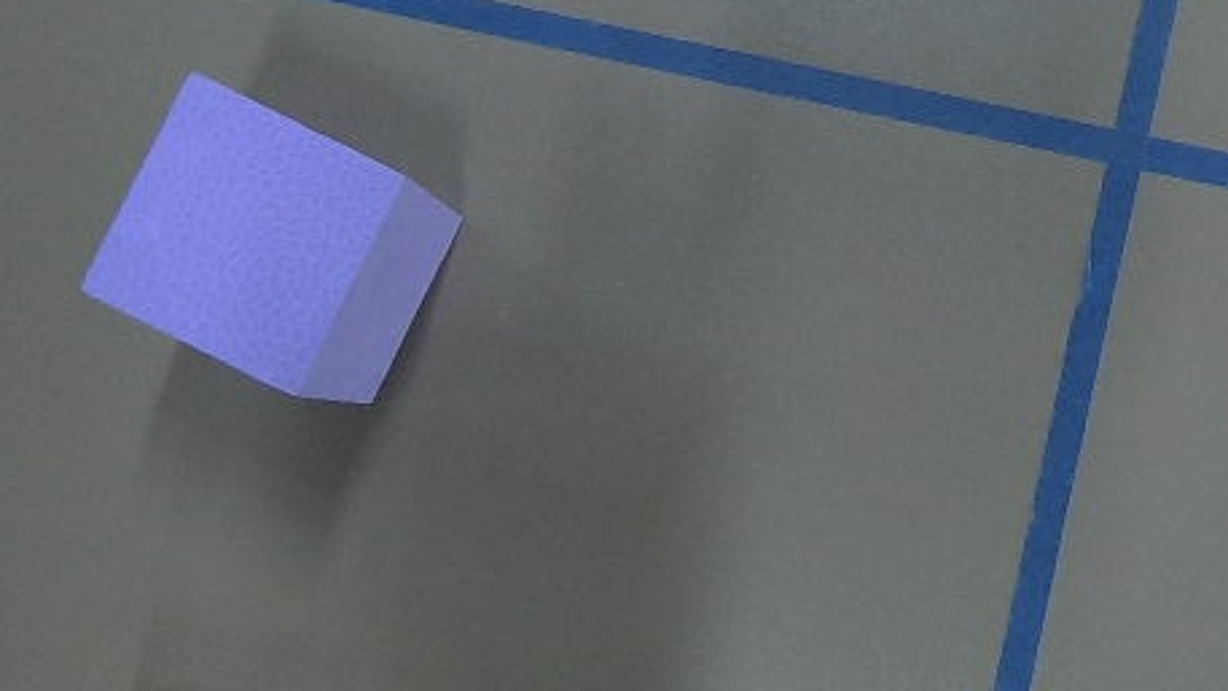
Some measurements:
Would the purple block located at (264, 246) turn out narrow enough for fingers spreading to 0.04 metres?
no

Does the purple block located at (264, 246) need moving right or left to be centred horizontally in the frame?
right

